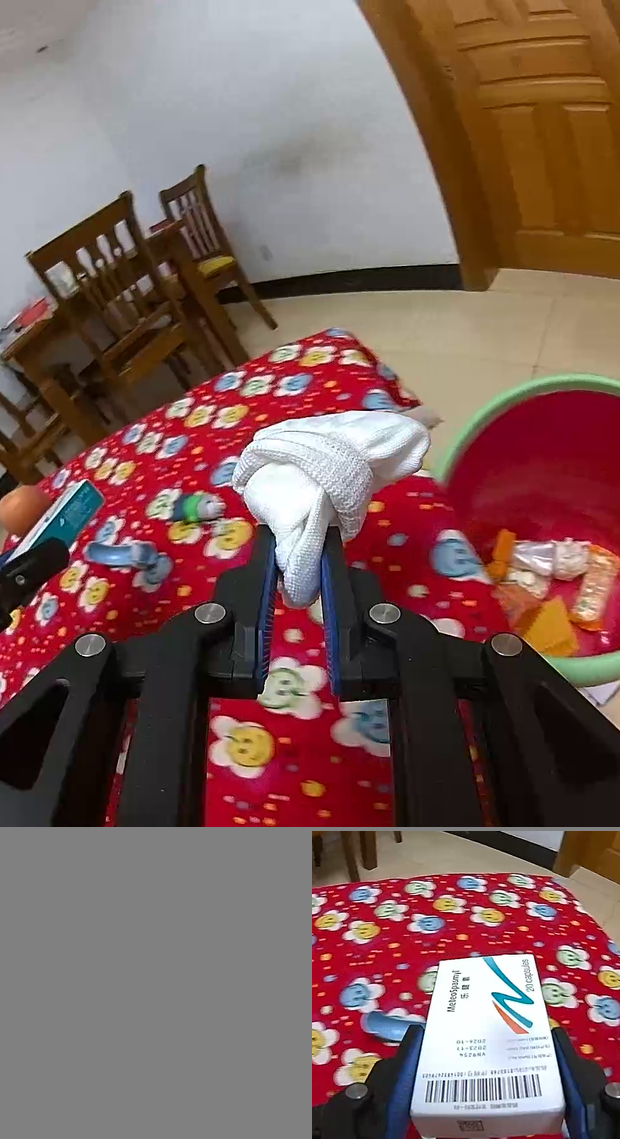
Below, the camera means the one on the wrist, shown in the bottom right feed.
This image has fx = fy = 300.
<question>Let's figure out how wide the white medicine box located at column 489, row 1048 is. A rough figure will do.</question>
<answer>Something like 5 centimetres.</answer>
